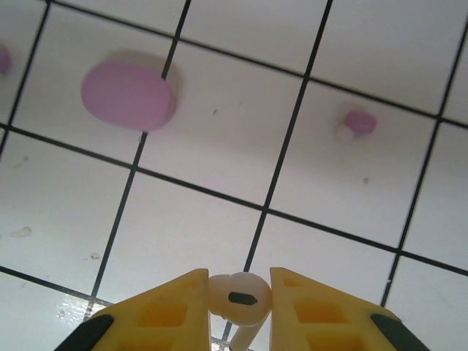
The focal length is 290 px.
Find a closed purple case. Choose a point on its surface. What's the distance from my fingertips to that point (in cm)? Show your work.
Where the fingertips would meet: at (240, 285), depth ≈ 9.3 cm
Closed purple case: at (128, 96), depth ≈ 18.7 cm
Forward = object depth - fingertip depth = 18.7 - 9.3 = 9.4 cm
Right of the fingertips ≈ -7.1 cm
Down from the fingertips ≈ -8.8 cm
Total distance = √(forward² + right² + down²) = √(9.4² + (-7.1)² + (-8.8)²) = 14.7 cm
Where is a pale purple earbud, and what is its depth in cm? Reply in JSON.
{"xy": [358, 123], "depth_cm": 19.5}
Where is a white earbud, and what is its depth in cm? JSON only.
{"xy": [238, 298], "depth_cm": 8.0}
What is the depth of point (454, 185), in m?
0.204
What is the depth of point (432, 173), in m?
0.205
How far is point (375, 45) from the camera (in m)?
0.208
